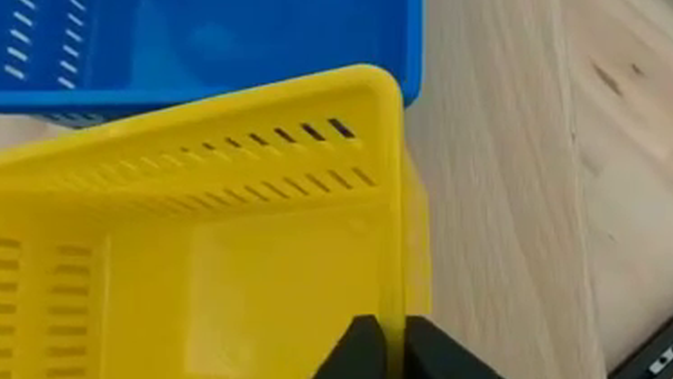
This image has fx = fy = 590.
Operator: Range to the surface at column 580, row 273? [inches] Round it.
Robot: 9 in.
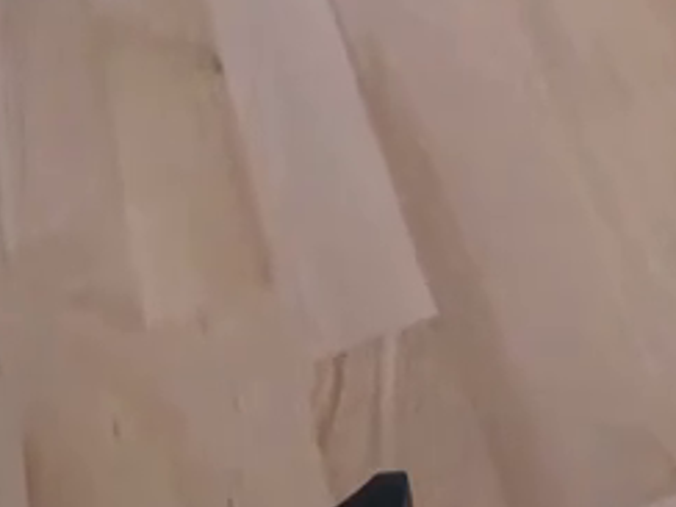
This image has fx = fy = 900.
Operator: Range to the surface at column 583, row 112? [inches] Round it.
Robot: 12 in.
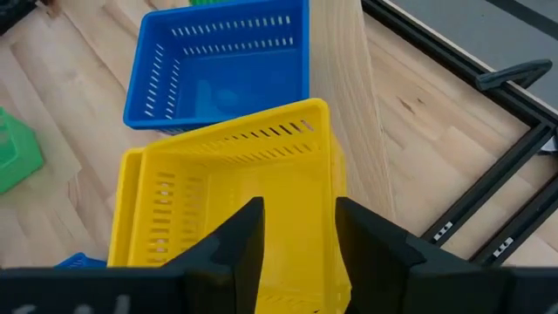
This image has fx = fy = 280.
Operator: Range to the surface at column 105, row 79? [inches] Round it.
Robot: 20 in.
